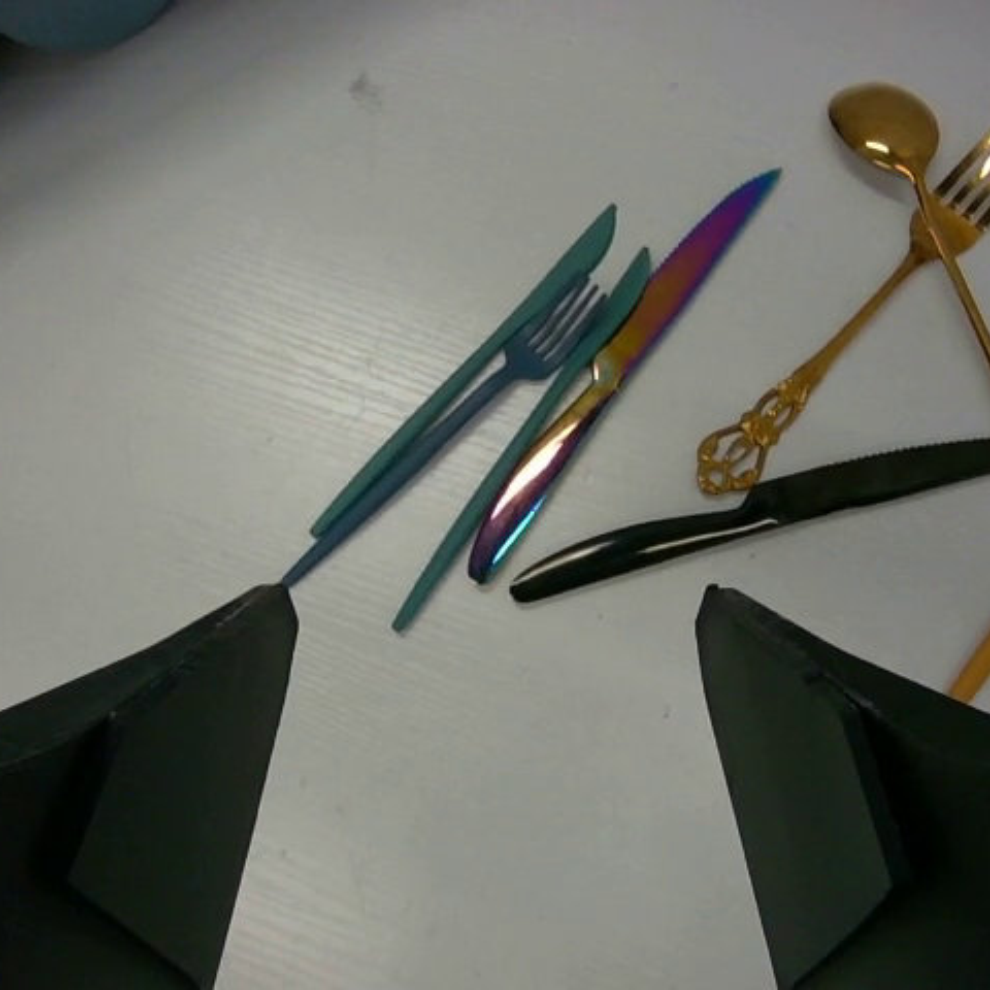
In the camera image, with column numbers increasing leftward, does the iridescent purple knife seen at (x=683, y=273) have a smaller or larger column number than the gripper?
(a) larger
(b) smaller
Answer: b
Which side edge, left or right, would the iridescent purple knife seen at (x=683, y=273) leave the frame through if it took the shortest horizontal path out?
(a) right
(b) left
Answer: a
